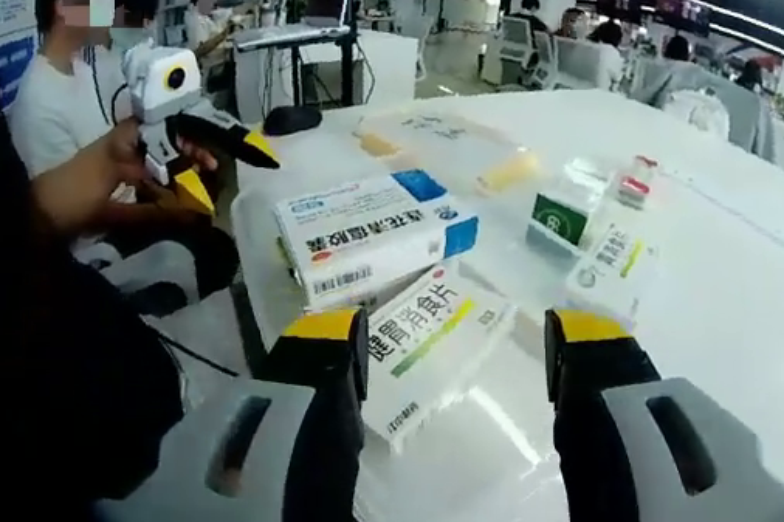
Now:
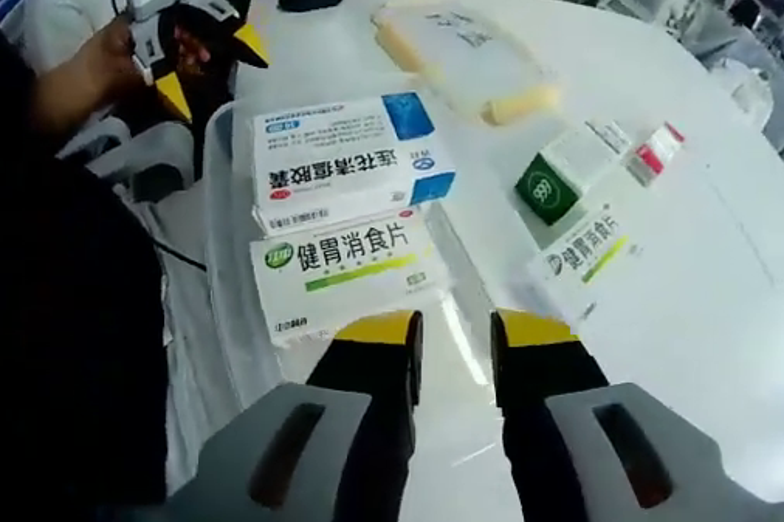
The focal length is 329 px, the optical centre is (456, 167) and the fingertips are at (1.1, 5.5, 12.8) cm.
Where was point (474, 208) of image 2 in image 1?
[498, 259]
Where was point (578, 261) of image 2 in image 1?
[607, 269]
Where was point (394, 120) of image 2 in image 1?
[409, 189]
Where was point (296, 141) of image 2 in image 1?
[325, 215]
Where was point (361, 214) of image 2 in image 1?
[403, 274]
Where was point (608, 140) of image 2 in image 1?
[593, 174]
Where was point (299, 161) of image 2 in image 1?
[333, 229]
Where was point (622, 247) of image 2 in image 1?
[641, 249]
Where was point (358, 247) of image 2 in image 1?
[418, 317]
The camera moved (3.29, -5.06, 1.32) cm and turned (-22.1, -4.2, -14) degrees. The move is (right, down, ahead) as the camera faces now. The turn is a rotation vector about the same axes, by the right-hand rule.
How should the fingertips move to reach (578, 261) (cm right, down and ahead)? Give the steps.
Same point in image 1: (607, 269)
Lens distortion: too large to triangulate
Estimated depth ~ 22.1 cm
Right of the camera ~ 8.9 cm
Down from the camera ~ 6.8 cm
From the fingertips = (right, down, depth) - fingertips = (8.9, 6.8, 22.1) - (1.1, 5.5, 12.8) = (7.8, 1.3, 9.3) cm
Between the fingers? no
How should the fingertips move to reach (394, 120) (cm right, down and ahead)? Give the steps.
Same point in image 1: (409, 189)
Lens distortion: small
With the camera's turn undone = (409, 189) rotated by (22.1, 4.2, 14) degrees = (444, 50)
Parallax in y = 50 - 120 = -70 px
Pixels from centre = 50 - 167 = -117 px
Depth = (focal length * move down - pixels from centre * move ahead) / parallax = (329 * (-5.06) - (-117) * 1.32) / (-70) = (-1664.74 - (-154.44)) / (-70) = -1510.3 / (-70) = 21.6 cm
Right of the camera ~ -4.2 cm
Down from the camera ~ -3.2 cm
From the fingertips = (right, down, depth) - fingertips = (-4.2, -3.2, 21.6) - (1.1, 5.5, 12.8) = (-5.3, -8.7, 8.8) cm
Between the fingers? no
